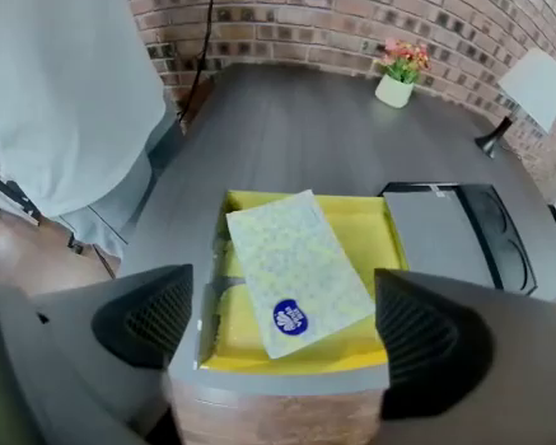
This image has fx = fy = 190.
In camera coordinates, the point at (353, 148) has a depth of 360 millimeters.
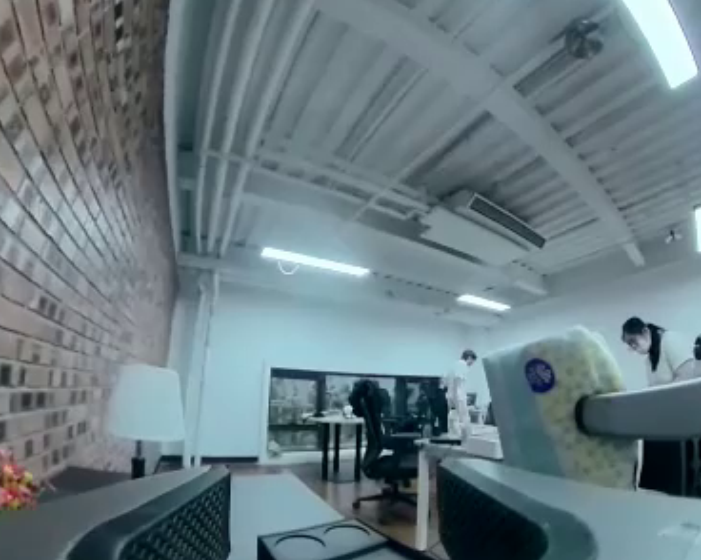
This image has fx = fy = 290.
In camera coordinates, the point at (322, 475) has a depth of 3053 millimeters.
